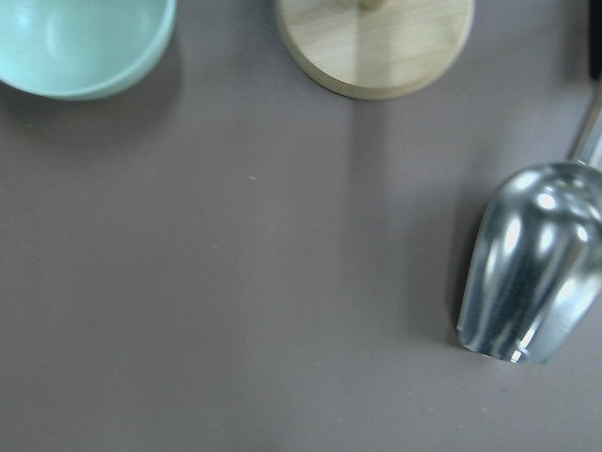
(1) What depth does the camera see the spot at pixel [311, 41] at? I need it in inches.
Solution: 12.5 in
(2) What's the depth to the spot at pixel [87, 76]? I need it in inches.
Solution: 12.4 in
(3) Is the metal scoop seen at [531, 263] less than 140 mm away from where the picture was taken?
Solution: no
